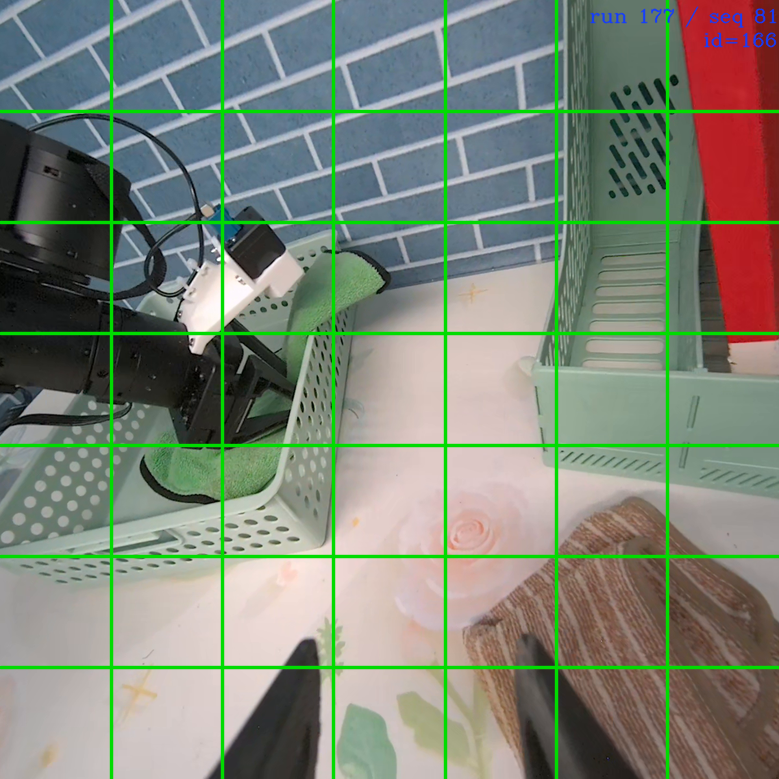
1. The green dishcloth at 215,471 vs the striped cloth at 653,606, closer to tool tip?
The striped cloth
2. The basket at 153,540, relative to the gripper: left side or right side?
Left
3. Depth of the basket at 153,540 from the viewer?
Approx. 0.295 m
